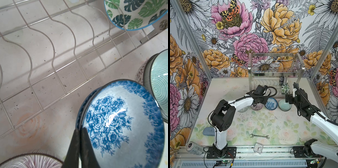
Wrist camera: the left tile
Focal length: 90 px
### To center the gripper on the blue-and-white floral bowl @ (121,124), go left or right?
right

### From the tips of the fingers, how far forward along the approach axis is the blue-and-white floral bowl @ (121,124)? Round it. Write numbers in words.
three centimetres

